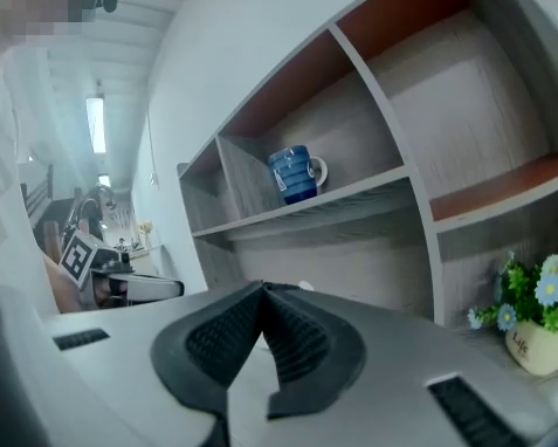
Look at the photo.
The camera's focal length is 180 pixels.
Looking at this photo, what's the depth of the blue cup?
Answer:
Looks like 28.6 cm.
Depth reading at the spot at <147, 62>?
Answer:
The depth is 106.3 cm.
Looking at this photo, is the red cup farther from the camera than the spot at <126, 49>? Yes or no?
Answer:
This image doesn't seem to have a red cup in it.
